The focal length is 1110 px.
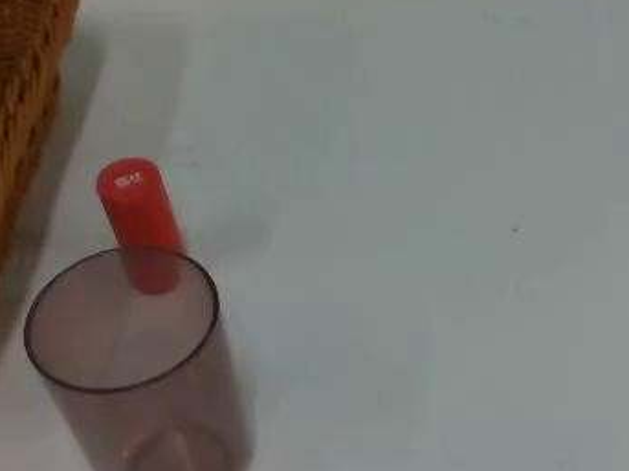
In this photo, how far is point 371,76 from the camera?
2.152ft

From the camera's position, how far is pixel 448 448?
1.523 ft

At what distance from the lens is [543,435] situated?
0.46 m

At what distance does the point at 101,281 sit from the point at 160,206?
9.6 cm

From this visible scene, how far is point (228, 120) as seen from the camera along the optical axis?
2.103ft

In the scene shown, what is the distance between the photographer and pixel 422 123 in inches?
24.40

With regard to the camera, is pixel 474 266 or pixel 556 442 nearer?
pixel 556 442

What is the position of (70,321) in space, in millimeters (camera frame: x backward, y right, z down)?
(-429, -91, 33)

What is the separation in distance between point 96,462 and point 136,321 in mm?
57

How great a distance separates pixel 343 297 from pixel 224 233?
3.09 inches

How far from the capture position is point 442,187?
0.58 metres

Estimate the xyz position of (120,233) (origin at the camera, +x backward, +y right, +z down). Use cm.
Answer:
(-52.8, -8.9, 0.0)

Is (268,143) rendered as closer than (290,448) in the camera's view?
No

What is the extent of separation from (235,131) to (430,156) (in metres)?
0.11

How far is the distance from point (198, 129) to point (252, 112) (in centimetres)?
3.1

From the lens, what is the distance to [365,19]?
0.70m

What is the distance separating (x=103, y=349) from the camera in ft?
1.47

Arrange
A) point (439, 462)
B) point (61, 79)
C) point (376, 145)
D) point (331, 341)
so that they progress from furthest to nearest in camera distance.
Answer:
point (61, 79)
point (376, 145)
point (331, 341)
point (439, 462)

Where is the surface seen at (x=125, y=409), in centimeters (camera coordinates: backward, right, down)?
(-39.0, -6.5, 6.0)

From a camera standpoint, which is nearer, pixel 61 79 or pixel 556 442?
pixel 556 442

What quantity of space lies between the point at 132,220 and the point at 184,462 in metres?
0.14

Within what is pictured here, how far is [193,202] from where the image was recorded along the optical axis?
23.40 inches

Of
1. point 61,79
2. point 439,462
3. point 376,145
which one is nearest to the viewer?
point 439,462
